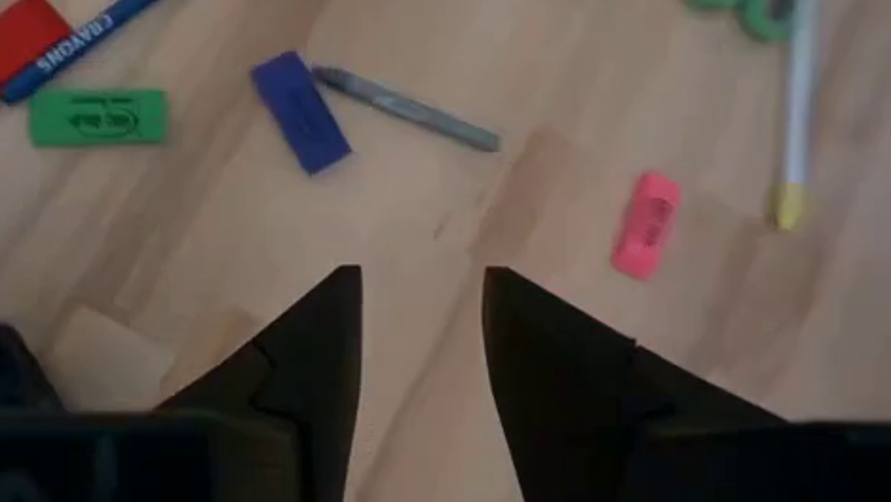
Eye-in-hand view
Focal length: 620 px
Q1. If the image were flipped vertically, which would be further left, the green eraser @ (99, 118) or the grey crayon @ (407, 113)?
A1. the green eraser

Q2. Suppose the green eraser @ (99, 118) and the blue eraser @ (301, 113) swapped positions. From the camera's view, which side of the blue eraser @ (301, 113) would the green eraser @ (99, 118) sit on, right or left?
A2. right

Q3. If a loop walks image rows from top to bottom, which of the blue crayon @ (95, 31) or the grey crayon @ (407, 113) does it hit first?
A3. the blue crayon

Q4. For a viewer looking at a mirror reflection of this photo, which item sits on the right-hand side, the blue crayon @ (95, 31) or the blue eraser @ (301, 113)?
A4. the blue crayon

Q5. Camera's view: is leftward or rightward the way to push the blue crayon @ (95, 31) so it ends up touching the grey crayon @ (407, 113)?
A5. rightward

